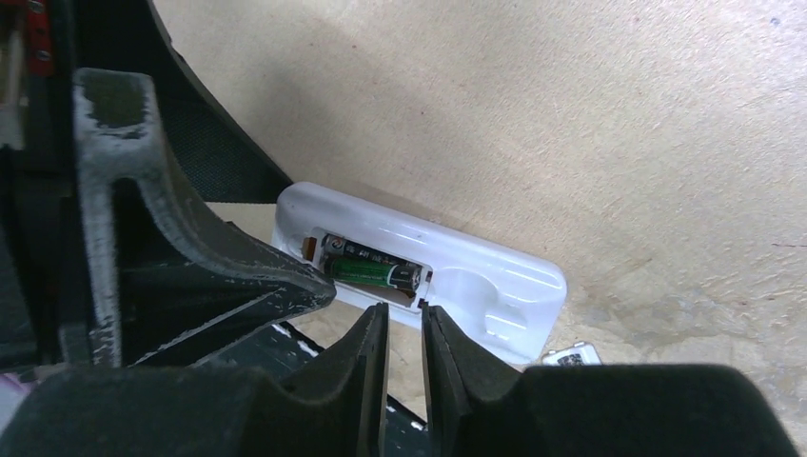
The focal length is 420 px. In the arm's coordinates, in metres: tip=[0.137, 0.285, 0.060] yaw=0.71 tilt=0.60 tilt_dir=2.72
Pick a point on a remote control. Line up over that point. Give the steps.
Remote control: at (496, 287)
Going straight down, the gripper lands at: (424, 280)
Gap right in the image ≈ 0.029 m
Gap up in the image ≈ -0.001 m
Image right, in the arm's axes = (cos(yaw), sin(yaw)) = (cos(0.71), sin(0.71)) = (0.758, 0.652)
Image up, in the arm's axes = (-sin(yaw), cos(yaw)) = (-0.652, 0.758)
Move = gap right × image right + gap up × image up = 0.029 × (0.758, 0.652) + (-0.001) × (-0.652, 0.758) = (0.023, 0.018) m
New position = tip + move = (0.137, 0.285) + (0.023, 0.018) = (0.160, 0.303) m
Length of the move = √(0.023² + 0.018²) = 0.029 m
Lined up already (within 0.02 m)? 0.029 ≥ 0.02, so no
